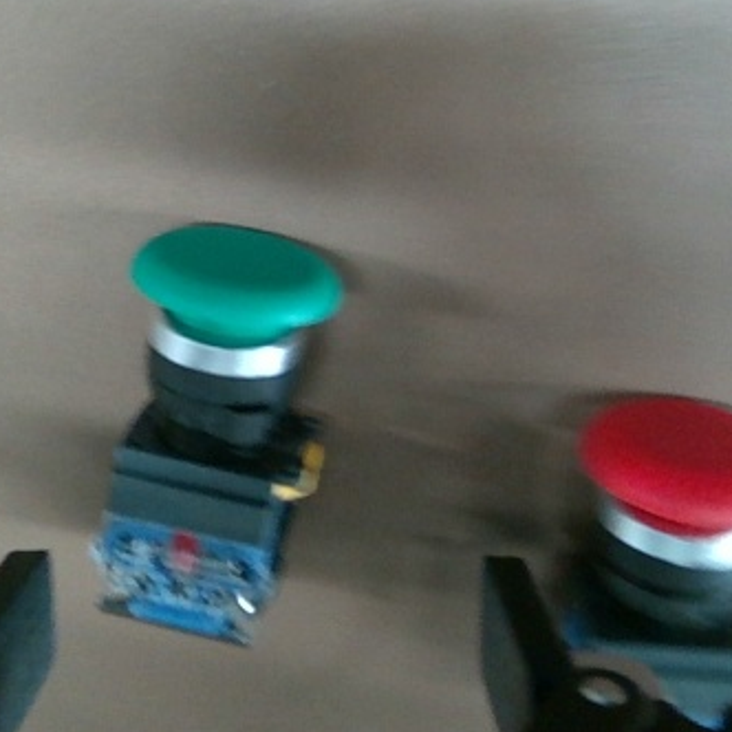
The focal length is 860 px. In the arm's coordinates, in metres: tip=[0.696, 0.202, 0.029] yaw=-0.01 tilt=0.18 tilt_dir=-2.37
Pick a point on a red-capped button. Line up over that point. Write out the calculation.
Red-capped button: pixel (689, 508)
Spot straight below the gripper: (279, 570)
Offset right in the image ≈ 0.075 m
Offset up in the image ≈ 0.022 m
Image right, in the arm's axes = (cos(yaw), sin(yaw)) = (cos(-0.01), sin(-0.01)) = (1.000, -0.010)
Image up, in the arm's axes = (-sin(yaw), cos(yaw)) = (0.010, 1.000)
Move = offset right · image right + offset up · image up = 0.075 · (1.000, -0.010) + 0.022 · (0.010, 1.000) = (0.075, 0.021) m
New position = tip + move = (0.696, 0.202) + (0.075, 0.021) = (0.771, 0.223) m
Length of the move = √(0.075² + 0.021²) = 0.078 m
Lined up to begin with (within 0.02 m)? 0.078 ≥ 0.02, so no
